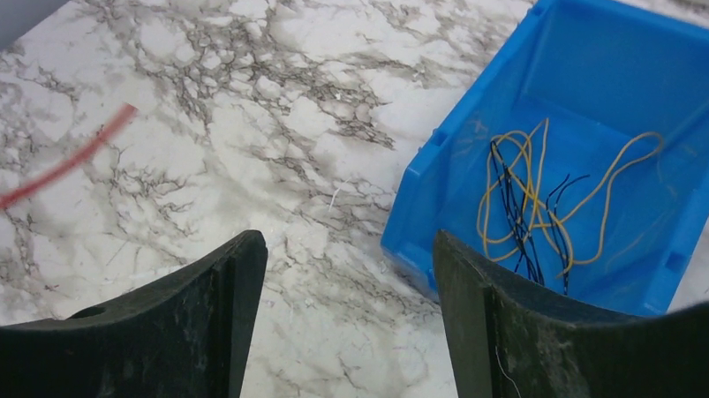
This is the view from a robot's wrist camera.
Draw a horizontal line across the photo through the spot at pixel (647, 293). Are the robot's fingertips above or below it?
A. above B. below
A
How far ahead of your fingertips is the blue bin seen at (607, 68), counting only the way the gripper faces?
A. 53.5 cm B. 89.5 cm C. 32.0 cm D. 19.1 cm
D
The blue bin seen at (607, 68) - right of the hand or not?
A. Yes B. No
A
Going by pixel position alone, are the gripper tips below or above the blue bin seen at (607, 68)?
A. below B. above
A
